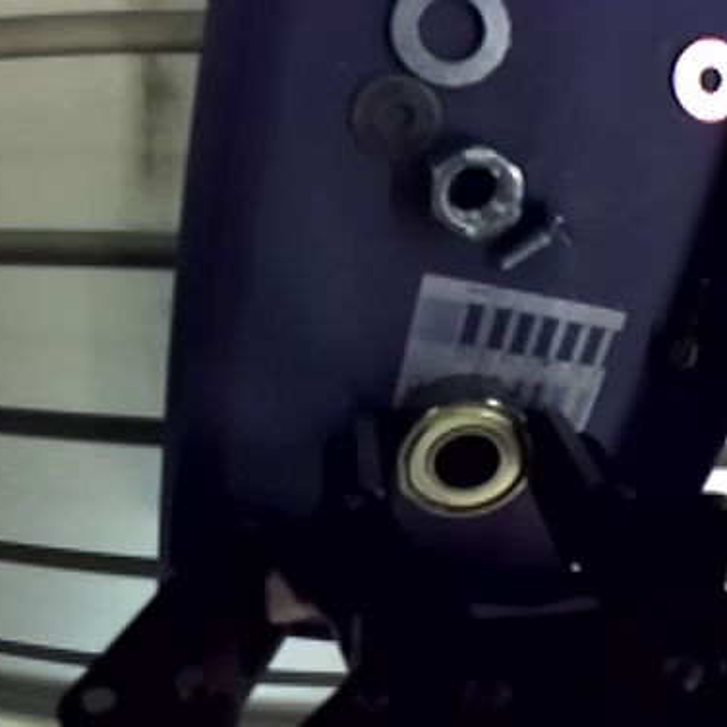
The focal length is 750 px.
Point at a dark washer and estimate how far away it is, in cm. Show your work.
Location: (395, 111)
Edges: (350, 117), (439, 117)
Size in the image = 439 - 350 = 89 px
Actual size ~ 1.8 cm
Distance = focal length * actual size / size in the image = 750 * 1.8 / 89 = 15.2 cm
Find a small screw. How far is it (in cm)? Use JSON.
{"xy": [530, 242], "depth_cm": 15.1}
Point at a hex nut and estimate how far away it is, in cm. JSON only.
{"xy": [476, 190], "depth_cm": 14.5}
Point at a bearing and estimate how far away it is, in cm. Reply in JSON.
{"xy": [466, 459], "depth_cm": 17.7}
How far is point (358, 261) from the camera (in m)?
0.160
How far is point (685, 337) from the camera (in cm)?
16.2
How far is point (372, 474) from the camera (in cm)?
14.8
